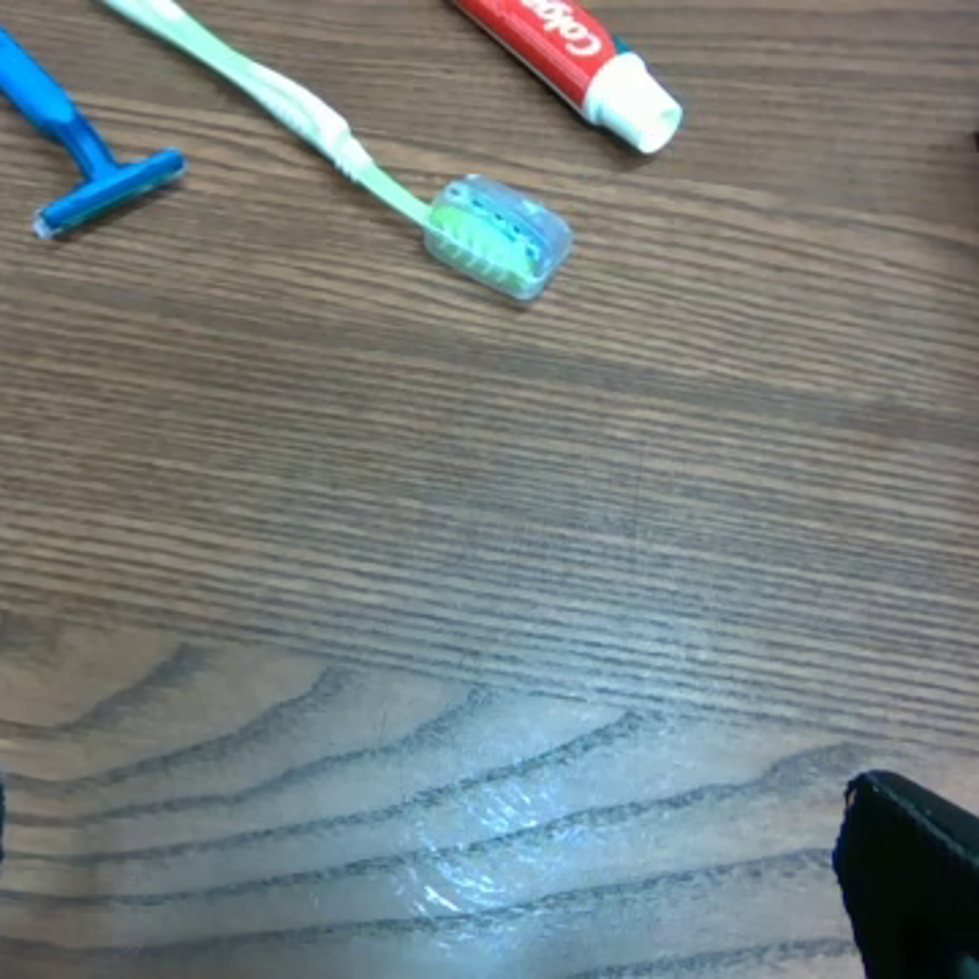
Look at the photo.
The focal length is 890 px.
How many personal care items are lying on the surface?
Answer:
Three items
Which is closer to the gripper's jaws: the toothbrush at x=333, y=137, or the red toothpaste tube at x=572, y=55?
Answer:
The toothbrush.
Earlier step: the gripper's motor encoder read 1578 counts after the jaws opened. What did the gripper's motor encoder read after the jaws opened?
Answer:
The encoder read 1578 counts.
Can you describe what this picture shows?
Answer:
A blue razor, a green and white toothbrush with a clear head cover, and a red Colgate tube with a white cap lie on a brown wood-grain surface, with dark gripper parts at the lower edges.
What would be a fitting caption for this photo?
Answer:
A razor, a toothbrush and a toothpaste tube on a wooden tabletop.
